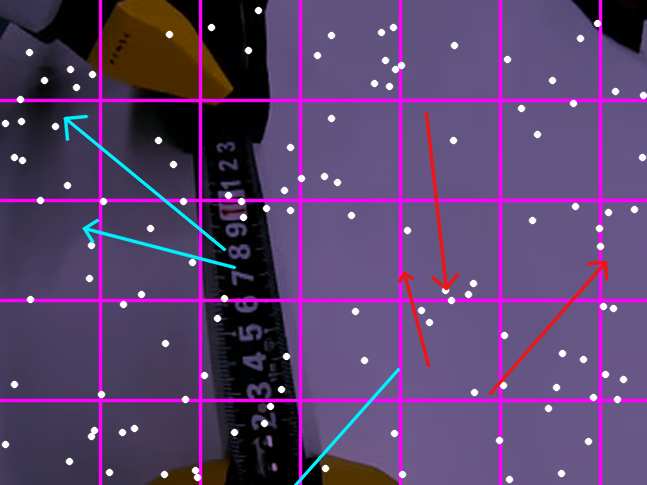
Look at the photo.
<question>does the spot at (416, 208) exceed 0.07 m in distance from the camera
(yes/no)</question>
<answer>yes</answer>
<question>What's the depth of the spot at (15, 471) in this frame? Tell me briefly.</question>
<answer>The camera is 0.100 m from the spot at (15, 471).</answer>
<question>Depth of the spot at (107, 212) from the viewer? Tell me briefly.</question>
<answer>The spot at (107, 212) sits about 0.151 m away.</answer>
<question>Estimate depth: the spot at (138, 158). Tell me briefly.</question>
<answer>About 0.164 m.</answer>
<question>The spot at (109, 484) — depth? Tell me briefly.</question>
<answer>Its depth is about 0.108 m.</answer>
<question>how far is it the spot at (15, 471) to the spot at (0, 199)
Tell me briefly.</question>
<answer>Best guess: 0.134 m.</answer>
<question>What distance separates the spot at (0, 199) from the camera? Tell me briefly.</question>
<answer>About 0.148 m.</answer>
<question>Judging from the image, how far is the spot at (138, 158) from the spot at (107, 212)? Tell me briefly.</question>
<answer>It comes to 0.030 m.</answer>
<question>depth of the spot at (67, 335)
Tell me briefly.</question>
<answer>The spot at (67, 335) sits about 0.128 m away.</answer>
